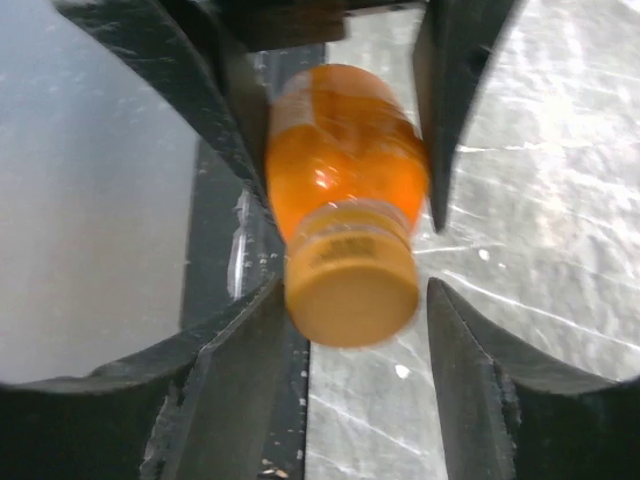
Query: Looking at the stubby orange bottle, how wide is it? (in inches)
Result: 2.1 in
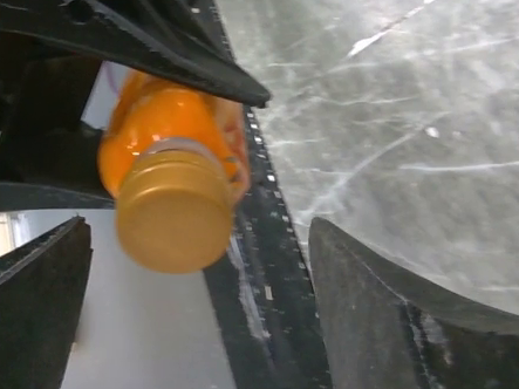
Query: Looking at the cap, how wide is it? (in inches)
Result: 1.4 in
